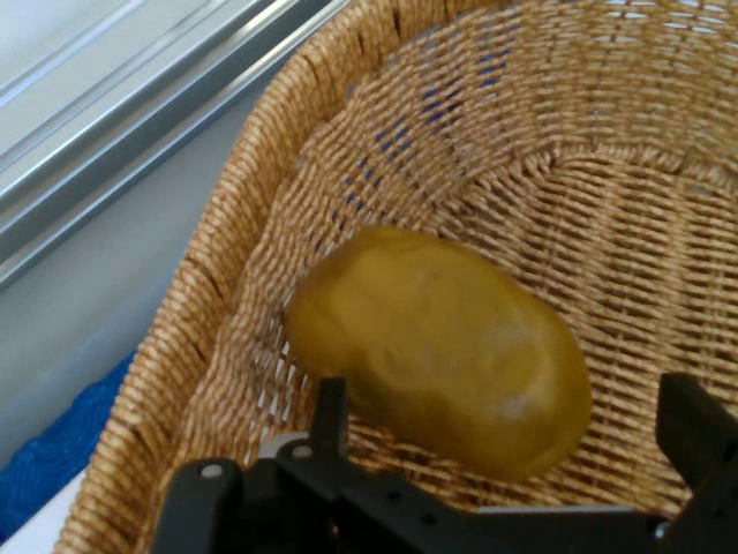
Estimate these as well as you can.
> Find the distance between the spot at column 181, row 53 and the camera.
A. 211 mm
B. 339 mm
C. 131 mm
B
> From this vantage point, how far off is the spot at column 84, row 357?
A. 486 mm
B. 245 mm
A
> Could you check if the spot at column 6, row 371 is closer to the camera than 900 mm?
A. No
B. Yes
B
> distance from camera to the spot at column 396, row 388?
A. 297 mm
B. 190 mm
B
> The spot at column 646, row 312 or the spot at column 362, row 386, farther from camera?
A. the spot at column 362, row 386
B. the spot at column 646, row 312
B
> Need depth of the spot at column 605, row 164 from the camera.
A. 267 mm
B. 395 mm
A
